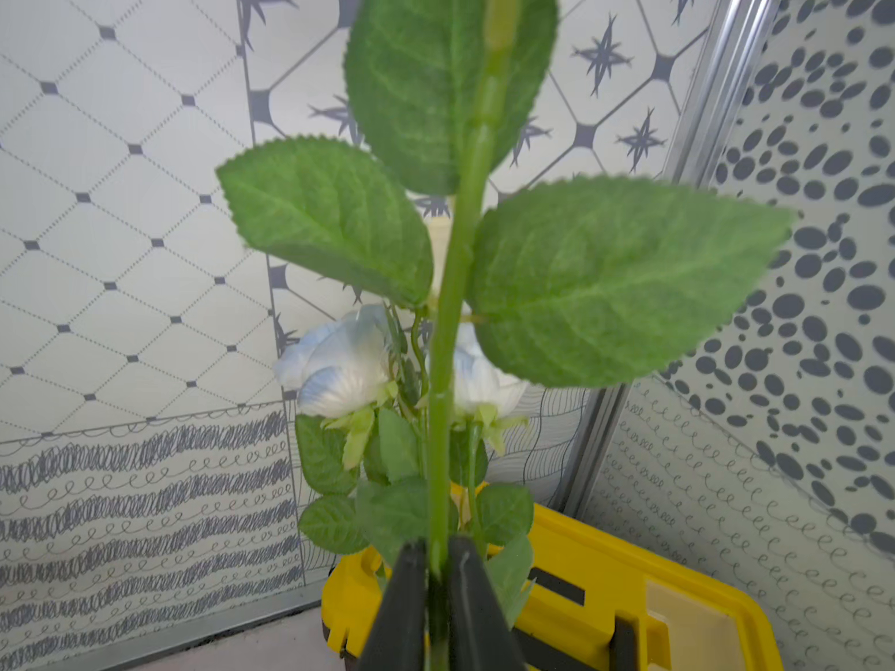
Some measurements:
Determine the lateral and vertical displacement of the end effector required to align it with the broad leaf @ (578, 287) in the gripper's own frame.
right 2 centimeters / up 6 centimeters
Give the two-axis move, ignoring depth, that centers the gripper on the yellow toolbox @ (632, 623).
right 16 centimeters / down 24 centimeters
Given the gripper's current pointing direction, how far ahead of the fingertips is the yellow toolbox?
about 12 centimeters
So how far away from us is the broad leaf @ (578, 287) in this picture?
about 7 centimeters
